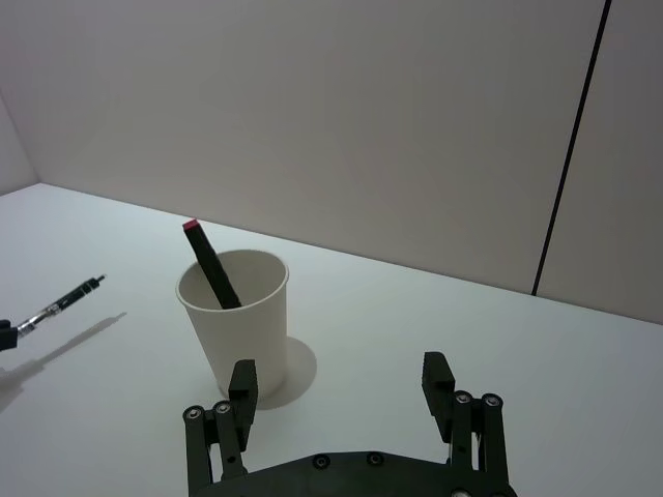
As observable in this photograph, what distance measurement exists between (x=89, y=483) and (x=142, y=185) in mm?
498

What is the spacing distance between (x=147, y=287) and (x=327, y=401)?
29.0 centimetres

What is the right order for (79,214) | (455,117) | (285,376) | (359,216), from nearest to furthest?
(285,376)
(455,117)
(359,216)
(79,214)

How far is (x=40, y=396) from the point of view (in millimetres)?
382

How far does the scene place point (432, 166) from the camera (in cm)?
45.3

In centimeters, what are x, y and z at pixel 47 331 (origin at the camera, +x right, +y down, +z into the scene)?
(-31.9, 9.4, 45.6)

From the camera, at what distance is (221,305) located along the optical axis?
1.188 ft

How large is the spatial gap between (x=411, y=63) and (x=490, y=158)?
4.98 inches

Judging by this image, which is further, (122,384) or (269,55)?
(269,55)

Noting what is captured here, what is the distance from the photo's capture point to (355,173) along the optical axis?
50.1 cm

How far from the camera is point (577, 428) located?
0.33 metres

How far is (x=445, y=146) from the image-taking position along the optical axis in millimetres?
436

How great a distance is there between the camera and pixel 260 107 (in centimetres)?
51.4

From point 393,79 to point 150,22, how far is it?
1.095ft

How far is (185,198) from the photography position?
659mm

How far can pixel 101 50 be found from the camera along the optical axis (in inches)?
22.91

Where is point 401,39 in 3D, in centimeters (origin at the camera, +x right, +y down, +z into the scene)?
(7.2, -20.9, 40.5)

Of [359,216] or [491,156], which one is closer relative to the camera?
[491,156]

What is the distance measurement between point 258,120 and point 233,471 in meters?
0.47

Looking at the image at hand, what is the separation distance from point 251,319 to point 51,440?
0.699 feet

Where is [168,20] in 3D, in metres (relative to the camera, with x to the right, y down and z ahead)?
(-0.203, -0.289, 0.510)

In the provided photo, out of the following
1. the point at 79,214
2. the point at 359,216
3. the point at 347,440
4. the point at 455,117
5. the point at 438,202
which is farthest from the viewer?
the point at 79,214

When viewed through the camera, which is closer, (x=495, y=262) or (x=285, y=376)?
(x=285, y=376)
